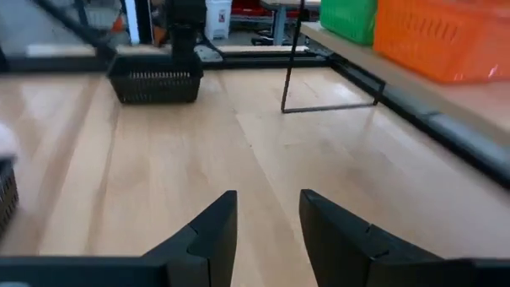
Query: If the robot turns its camera a little to the left, does the green basket at (x=347, y=15) move toward the middle of the view?
Result: No
Query: A person stands in front of the camera, facing it. Which of their hands, left or right, is farther from the green basket at (x=347, y=15)?
Result: Right
